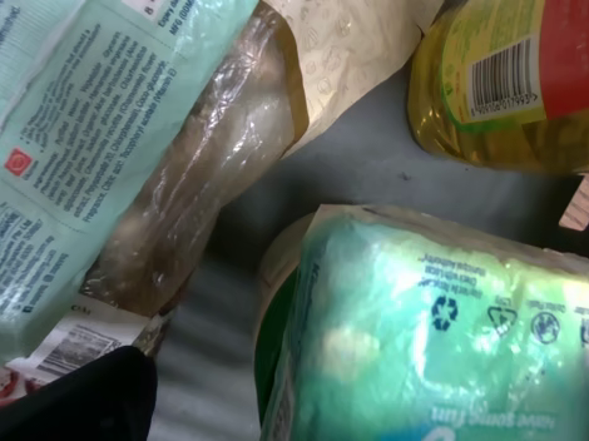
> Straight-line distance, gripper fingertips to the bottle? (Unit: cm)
8.1
